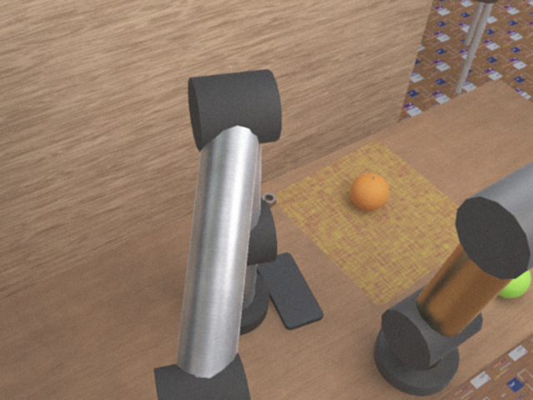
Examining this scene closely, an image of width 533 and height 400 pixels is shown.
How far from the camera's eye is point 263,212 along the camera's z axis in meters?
0.92

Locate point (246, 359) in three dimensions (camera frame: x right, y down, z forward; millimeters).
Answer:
(-31, 252, 1023)

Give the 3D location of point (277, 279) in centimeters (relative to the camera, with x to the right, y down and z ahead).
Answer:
(1.9, 13.8, 111.9)

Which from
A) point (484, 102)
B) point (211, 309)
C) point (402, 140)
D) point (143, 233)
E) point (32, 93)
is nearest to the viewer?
point (211, 309)

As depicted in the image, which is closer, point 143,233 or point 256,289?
point 256,289

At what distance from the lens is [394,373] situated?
3.239 ft

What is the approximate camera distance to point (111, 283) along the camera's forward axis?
1.10m

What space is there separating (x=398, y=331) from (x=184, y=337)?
0.34 metres

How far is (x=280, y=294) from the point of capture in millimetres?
1099

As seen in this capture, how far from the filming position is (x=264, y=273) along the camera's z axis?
1125 millimetres

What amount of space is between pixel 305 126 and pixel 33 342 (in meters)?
0.93

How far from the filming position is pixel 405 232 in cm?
122.1

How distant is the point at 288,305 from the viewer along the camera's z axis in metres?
1.09

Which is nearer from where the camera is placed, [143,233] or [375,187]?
[375,187]

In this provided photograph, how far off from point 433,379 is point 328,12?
85.5 cm

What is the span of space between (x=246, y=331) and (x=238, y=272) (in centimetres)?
30.0

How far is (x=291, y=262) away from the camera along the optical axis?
114.5 cm
